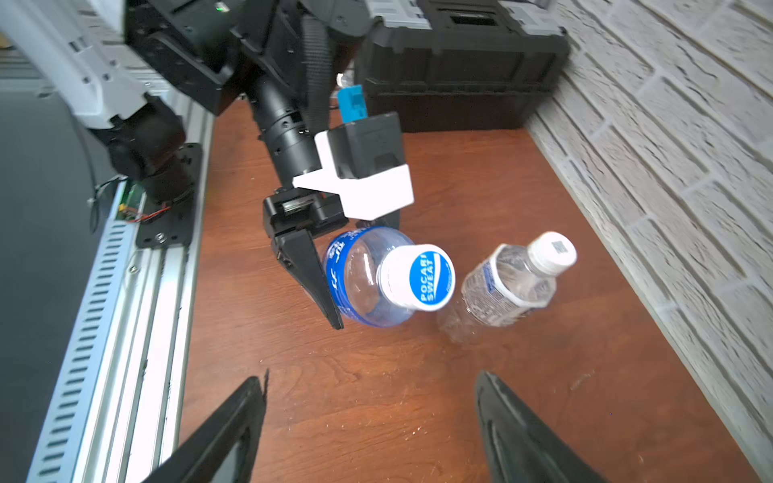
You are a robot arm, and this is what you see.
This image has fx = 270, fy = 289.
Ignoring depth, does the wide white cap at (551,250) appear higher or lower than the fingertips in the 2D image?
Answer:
higher
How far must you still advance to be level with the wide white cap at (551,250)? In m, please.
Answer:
around 0.130 meters
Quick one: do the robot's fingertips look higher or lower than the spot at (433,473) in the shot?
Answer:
higher
